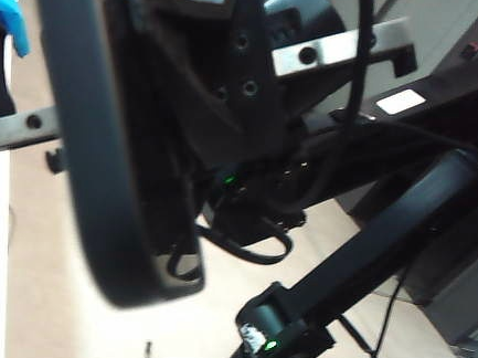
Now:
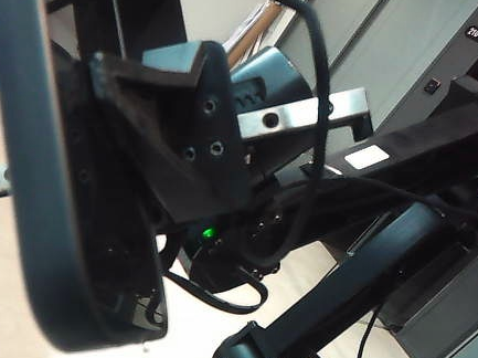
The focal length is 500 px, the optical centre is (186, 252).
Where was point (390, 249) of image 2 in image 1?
[421, 204]
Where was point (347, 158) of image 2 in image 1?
[379, 103]
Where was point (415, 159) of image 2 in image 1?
[451, 105]
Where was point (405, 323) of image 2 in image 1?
[434, 297]
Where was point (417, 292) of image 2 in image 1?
[448, 266]
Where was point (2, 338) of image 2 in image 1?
[30, 307]
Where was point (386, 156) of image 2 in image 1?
[422, 100]
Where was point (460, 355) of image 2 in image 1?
out of view
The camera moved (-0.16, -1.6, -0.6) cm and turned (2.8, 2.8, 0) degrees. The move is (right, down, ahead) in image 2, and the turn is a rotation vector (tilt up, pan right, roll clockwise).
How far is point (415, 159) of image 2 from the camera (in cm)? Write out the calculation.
In image 1: (451, 105)
Lens distortion: small
With the camera's turn undone = (451, 105) rotated by (-2.8, -2.8, 0) degrees = (417, 134)
Disparity in y = 134 − 159 = -25 px
Pixels from centre = 134 − 252 = -118 px
Depth = (focal length × move down − pixels from centre × move ahead) ÷ disparity = (500 × (-1.6) − (-118) × (-0.6)) ÷ (-25) = (-800 − 70.8) ÷ (-25) = -870.8 ÷ (-25) = 34.8 cm
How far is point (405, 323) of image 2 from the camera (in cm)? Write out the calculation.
In image 1: (434, 297)
Lens distortion: small
With the camera's turn undone = (434, 297) rotated by (-2.8, -2.8, 0) degrees = (406, 320)
Disparity in y = 320 − 323 = -3 px, too small to triangulate
Depth by eye ≈ 352.7 cm
